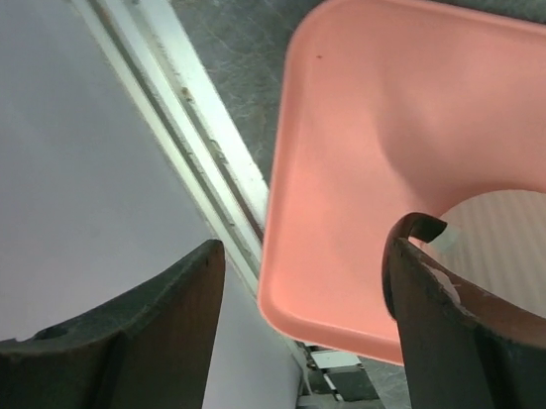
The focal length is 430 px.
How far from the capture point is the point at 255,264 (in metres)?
0.34

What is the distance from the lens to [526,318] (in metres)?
0.08

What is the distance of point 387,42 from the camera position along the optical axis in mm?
178

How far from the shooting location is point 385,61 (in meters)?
0.18

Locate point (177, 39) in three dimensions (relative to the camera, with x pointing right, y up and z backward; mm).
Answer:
(-45, 79, -206)

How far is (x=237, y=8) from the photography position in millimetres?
189

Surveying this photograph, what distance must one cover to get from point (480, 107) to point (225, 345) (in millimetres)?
239

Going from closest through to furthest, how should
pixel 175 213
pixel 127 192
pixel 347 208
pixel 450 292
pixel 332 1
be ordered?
pixel 450 292, pixel 332 1, pixel 347 208, pixel 127 192, pixel 175 213

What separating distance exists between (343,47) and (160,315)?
0.467 ft

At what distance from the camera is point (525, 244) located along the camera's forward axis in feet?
0.56

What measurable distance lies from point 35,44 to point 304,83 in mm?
138

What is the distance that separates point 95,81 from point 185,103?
0.189 ft

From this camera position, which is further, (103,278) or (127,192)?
(127,192)

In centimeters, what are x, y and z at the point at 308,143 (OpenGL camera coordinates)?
(1.8, 3.1, -21.6)

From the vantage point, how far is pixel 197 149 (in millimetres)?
260

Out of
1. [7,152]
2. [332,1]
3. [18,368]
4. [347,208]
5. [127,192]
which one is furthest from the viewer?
[127,192]

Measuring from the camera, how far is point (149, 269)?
0.27 meters

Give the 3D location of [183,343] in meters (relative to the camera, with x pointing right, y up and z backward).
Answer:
(-0.021, -0.032, -0.103)

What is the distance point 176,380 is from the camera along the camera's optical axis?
99 mm

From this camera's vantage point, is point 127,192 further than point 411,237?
Yes

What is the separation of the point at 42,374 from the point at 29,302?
16.7 cm

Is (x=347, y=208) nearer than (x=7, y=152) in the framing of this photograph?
No

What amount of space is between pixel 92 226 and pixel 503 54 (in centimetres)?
21.7
